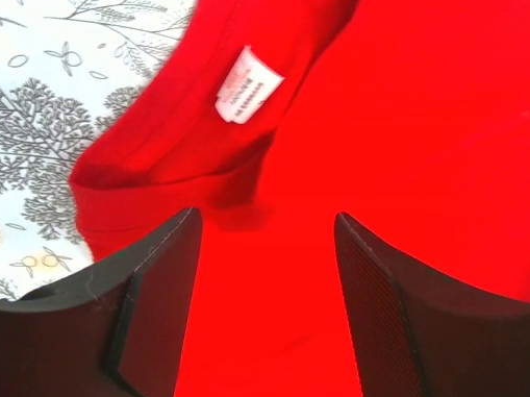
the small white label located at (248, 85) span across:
18mm.
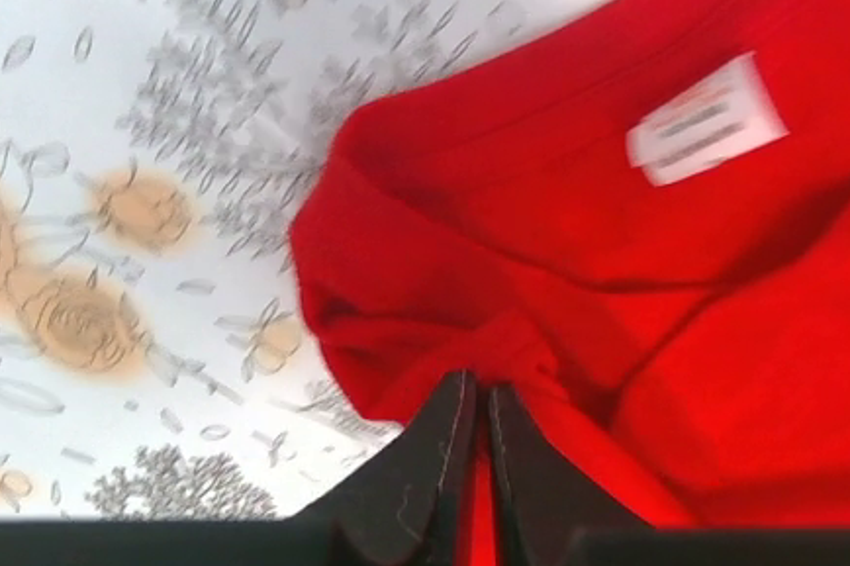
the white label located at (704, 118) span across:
18mm.
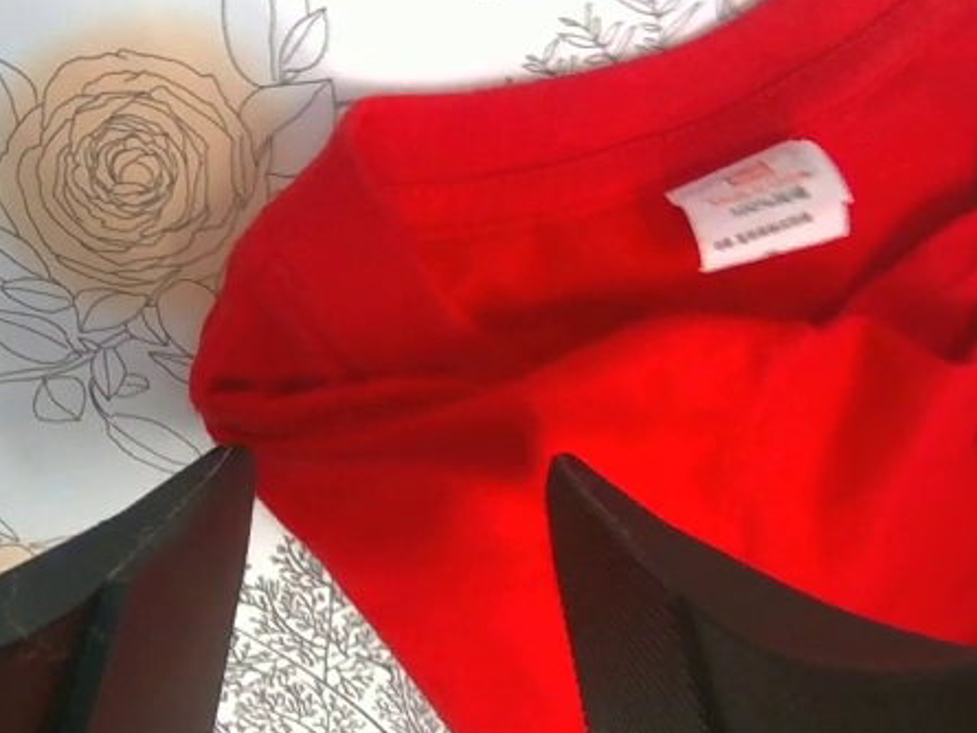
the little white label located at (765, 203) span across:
26mm.
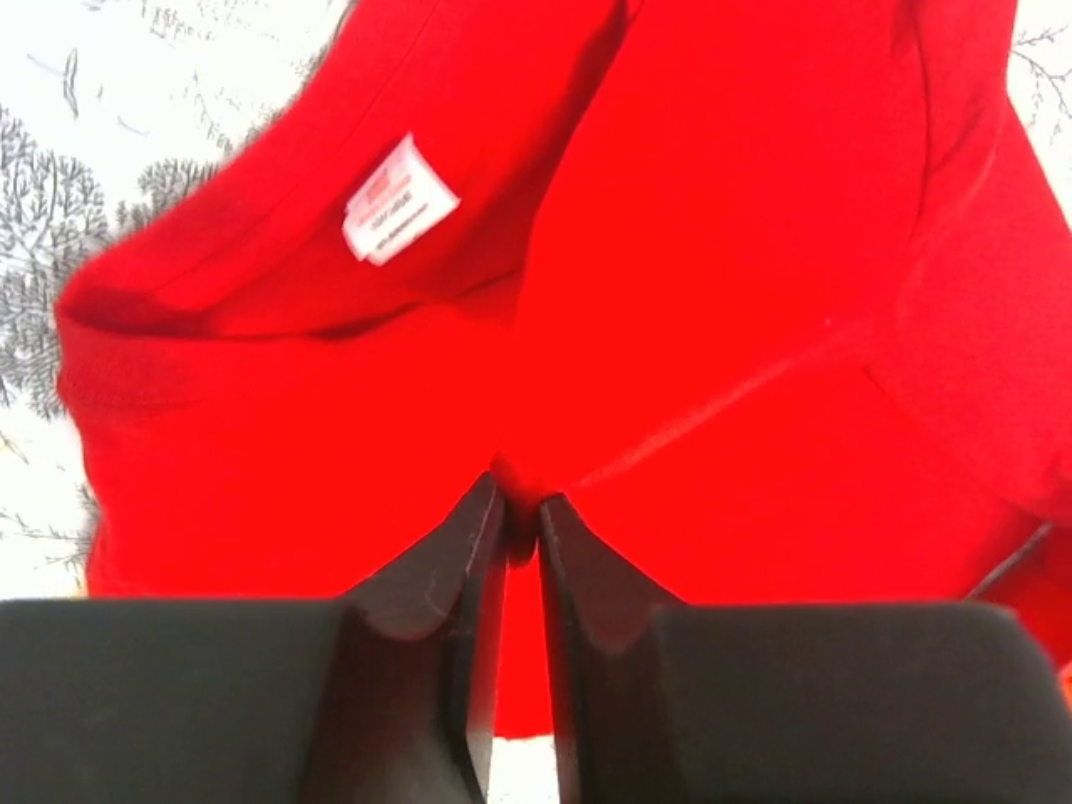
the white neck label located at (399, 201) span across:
18mm.
